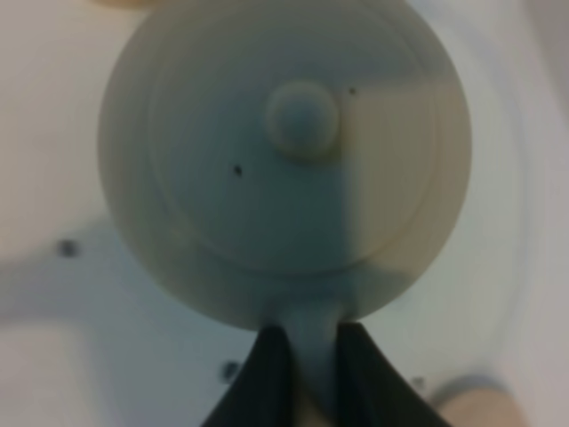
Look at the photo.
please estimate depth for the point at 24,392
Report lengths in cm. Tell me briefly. It's roughly 19.3 centimetres from the lens.
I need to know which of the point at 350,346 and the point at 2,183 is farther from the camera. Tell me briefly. Probably the point at 2,183.
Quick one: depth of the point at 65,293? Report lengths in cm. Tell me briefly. Depth: 19.8 centimetres.
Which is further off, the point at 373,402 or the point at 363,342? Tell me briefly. Probably the point at 363,342.
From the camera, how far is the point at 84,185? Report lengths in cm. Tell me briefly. 20.0 centimetres or so.
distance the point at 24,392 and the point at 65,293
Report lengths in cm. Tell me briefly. That's roughly 3.7 centimetres.
